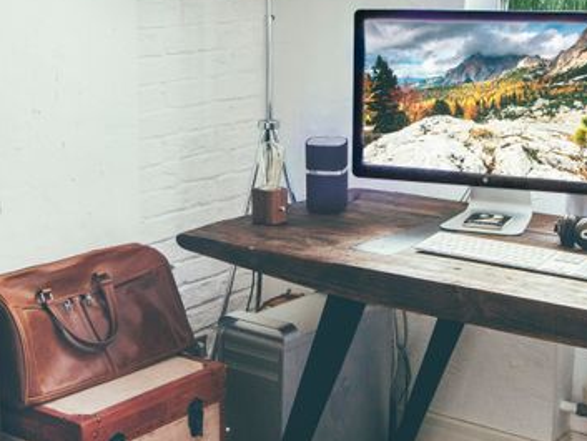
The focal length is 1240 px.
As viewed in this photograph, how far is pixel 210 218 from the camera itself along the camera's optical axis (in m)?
3.64

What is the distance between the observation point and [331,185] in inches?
122

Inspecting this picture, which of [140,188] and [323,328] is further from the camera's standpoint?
[140,188]

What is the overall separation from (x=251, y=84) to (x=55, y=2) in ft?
2.74

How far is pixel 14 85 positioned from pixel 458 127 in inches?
41.4

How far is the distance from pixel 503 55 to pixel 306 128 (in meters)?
0.98

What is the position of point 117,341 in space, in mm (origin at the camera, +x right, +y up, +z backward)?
(-411, -283, -2884)

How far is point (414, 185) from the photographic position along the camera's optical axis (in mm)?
3530

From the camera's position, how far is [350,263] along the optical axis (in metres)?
2.62

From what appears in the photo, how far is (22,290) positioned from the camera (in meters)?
2.74

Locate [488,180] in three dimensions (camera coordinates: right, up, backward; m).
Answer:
(0.45, 0.09, -2.90)

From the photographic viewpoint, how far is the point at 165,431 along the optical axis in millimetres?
2783

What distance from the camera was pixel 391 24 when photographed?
2.92 meters

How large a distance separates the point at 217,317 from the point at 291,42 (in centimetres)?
84

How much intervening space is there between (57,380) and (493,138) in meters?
1.12

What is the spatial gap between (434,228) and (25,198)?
99 centimetres

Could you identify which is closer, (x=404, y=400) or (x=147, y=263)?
(x=147, y=263)

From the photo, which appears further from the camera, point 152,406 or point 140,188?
point 140,188

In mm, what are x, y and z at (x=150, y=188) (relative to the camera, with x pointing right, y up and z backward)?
(-393, 87, -3401)

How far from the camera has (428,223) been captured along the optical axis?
3.00 meters

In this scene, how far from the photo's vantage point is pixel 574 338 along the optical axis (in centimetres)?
231
